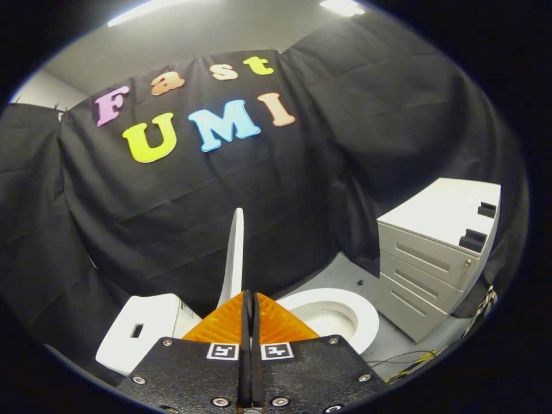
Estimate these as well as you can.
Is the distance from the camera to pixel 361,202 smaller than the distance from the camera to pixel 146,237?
No
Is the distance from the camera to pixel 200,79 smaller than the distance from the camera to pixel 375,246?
Yes
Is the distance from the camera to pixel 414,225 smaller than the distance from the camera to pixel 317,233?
Yes
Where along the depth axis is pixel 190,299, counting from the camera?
About 91.2 centimeters
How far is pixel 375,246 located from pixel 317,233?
About 47.6 centimeters
